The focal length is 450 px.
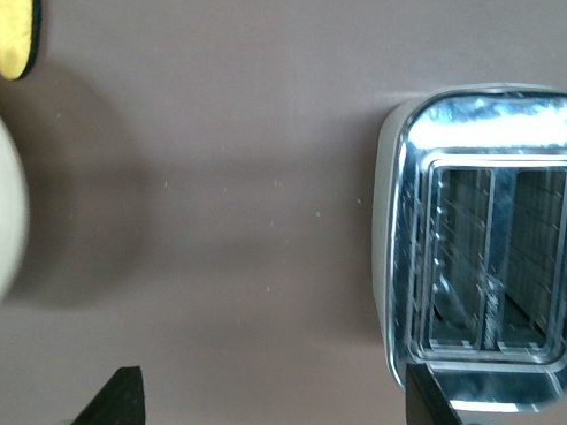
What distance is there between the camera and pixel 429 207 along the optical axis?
0.314m

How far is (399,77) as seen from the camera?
0.470m

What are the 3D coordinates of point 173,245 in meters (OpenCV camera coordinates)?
(-0.132, 0.040, 0.542)

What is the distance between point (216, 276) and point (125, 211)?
13.4 centimetres

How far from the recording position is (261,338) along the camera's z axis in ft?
1.806

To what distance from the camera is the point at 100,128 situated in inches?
20.74

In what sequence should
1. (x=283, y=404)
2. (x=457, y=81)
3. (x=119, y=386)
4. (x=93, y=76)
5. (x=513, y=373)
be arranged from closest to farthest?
(x=119, y=386)
(x=513, y=373)
(x=457, y=81)
(x=93, y=76)
(x=283, y=404)

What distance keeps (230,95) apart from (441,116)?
0.876 feet

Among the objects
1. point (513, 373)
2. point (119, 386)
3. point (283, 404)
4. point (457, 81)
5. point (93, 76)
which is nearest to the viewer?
point (119, 386)

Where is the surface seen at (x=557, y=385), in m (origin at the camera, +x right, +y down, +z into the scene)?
(0.209, 0.132, 0.328)

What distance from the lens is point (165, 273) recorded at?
551 millimetres

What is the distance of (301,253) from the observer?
523 mm

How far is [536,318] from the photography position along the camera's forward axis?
345mm

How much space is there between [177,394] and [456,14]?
0.558 m

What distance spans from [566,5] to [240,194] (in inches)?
15.58

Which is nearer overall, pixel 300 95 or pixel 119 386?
pixel 119 386

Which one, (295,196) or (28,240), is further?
(28,240)

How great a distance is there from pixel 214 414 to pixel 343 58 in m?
0.466

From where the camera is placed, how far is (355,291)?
0.523 m

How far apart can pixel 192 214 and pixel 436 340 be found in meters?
0.310

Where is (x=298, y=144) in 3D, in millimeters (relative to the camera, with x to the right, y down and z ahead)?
(17, -76, 499)

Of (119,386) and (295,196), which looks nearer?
(119,386)

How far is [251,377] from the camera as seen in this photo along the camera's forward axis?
563mm
